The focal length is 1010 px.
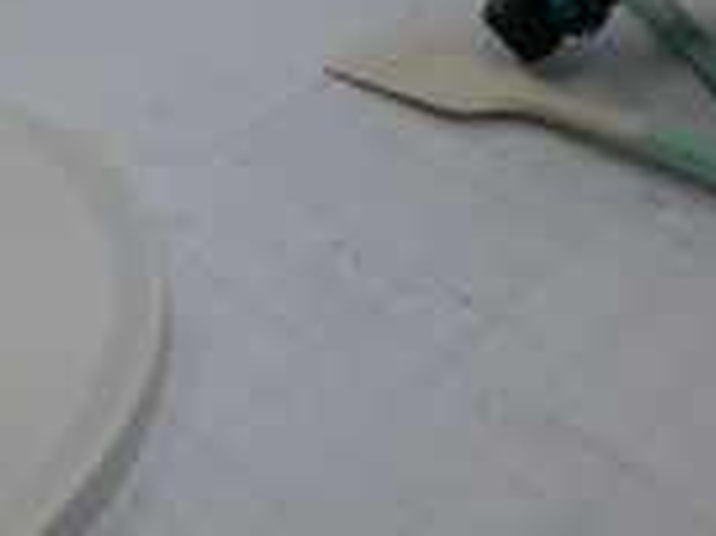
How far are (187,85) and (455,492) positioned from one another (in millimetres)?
175

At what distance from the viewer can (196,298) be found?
0.259 m

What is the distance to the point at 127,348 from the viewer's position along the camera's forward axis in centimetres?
23.0

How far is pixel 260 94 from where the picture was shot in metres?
0.329

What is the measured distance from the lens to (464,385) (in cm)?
24.2

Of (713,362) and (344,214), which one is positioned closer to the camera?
(713,362)

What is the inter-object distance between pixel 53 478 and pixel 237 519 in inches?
1.55

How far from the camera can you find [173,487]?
0.708 feet

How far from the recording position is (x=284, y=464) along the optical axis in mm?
222

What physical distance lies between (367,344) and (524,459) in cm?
4.8

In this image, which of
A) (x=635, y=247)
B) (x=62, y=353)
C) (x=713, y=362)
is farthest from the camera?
(x=635, y=247)

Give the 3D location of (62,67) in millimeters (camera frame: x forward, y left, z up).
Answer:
(337, 102, 69)

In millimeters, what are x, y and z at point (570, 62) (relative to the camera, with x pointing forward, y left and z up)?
(353, -73, 71)

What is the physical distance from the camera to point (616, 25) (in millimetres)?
373

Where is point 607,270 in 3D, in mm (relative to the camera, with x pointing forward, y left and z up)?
(275, -66, 0)

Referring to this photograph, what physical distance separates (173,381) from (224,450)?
0.95 inches

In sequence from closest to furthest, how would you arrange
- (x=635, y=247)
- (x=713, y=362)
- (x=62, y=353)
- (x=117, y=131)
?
(x=62, y=353) → (x=713, y=362) → (x=635, y=247) → (x=117, y=131)

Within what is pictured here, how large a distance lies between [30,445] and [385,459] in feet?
0.254

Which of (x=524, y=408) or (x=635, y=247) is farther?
(x=635, y=247)

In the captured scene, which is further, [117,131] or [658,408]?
[117,131]

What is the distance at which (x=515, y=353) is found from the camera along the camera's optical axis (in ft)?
0.822

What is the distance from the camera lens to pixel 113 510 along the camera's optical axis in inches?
8.29

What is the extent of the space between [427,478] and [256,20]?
205 mm
